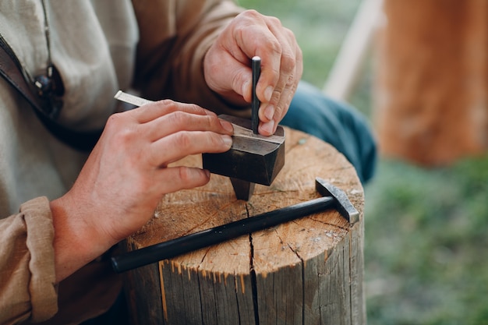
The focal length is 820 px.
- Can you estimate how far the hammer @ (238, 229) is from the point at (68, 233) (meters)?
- 0.159 metres.
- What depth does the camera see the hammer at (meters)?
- 0.789 metres.
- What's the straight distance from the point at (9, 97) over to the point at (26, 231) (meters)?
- 0.166 metres.
